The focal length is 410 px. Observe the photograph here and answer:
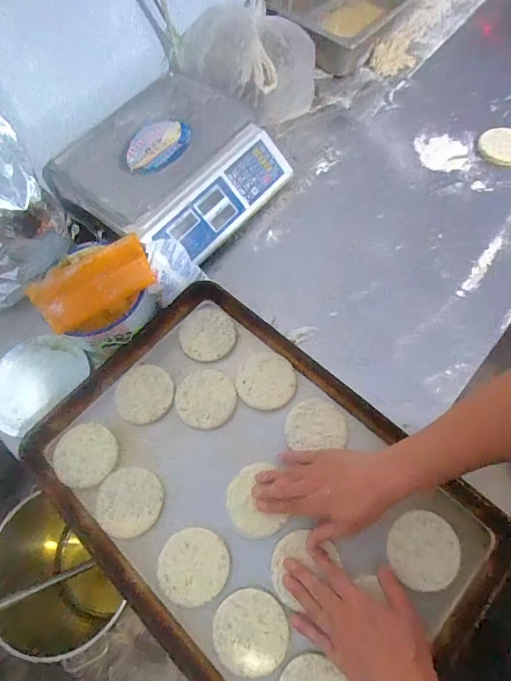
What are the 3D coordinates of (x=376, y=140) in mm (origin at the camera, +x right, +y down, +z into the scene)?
(265, -438, 892)

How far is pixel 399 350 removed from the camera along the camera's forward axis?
683 millimetres

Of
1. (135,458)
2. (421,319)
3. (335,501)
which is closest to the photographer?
(335,501)

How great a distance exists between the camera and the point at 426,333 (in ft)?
2.267

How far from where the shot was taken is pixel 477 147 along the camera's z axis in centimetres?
86.2

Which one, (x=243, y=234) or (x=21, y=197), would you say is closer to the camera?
(x=21, y=197)

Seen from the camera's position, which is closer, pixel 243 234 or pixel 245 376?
pixel 245 376

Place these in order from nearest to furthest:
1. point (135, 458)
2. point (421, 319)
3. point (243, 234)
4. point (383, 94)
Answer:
1. point (135, 458)
2. point (421, 319)
3. point (243, 234)
4. point (383, 94)

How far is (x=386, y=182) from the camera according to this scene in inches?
33.09

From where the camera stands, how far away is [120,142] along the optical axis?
75.5 centimetres

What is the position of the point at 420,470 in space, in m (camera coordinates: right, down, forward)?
(0.195, 0.154, 0.481)

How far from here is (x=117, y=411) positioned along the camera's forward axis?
0.640m

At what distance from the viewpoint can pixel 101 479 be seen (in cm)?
60.4

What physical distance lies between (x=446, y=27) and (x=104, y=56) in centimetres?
86.2

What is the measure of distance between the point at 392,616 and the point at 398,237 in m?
0.608

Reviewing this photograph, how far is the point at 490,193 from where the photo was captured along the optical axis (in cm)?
80.9

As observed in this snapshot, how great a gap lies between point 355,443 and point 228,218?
460 millimetres

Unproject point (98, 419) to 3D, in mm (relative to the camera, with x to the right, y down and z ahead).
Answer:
(-245, 124, 637)

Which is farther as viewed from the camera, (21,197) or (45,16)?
(45,16)

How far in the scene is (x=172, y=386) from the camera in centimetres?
65.4

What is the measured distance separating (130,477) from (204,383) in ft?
0.577

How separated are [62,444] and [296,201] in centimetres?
61.6

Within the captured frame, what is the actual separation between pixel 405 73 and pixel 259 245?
2.031ft
